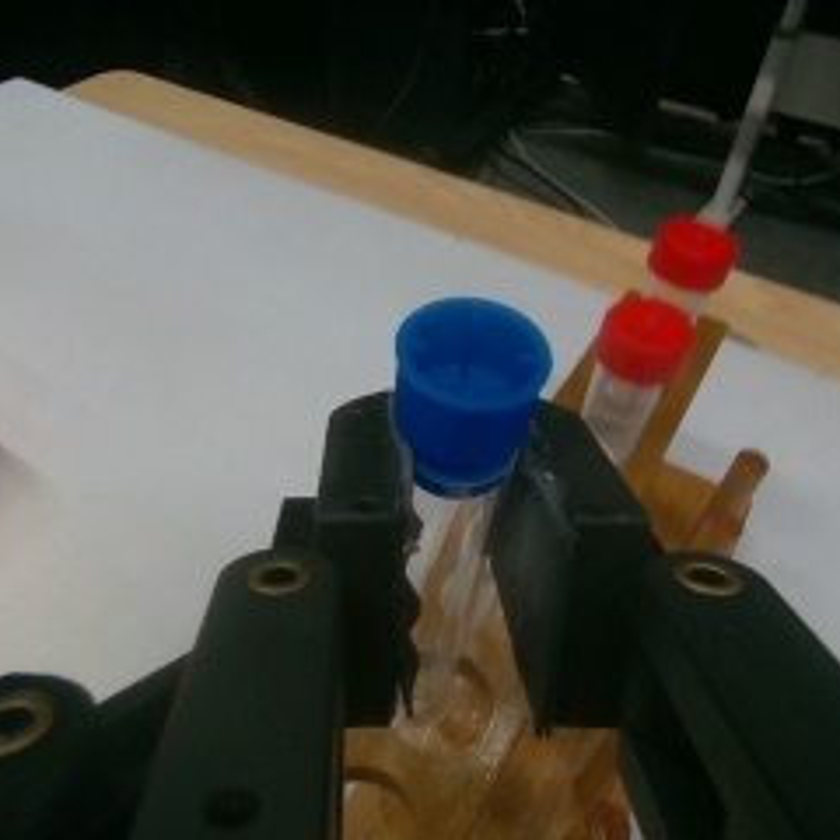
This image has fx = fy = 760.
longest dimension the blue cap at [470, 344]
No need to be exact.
2 cm.
